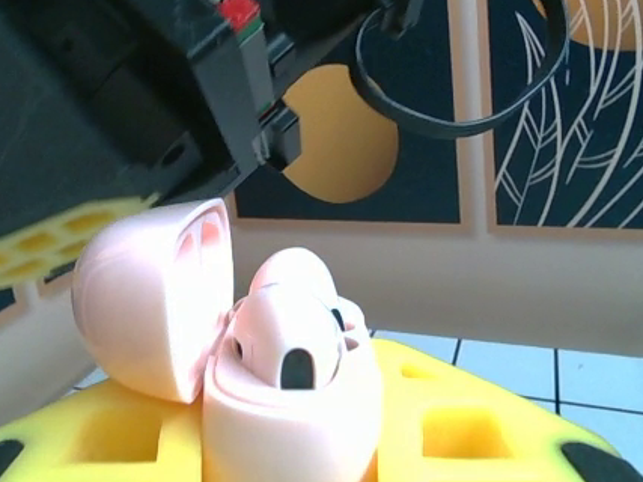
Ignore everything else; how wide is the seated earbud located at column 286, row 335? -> About 1.4 centimetres across.
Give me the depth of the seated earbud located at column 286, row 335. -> It's 7.0 centimetres away.
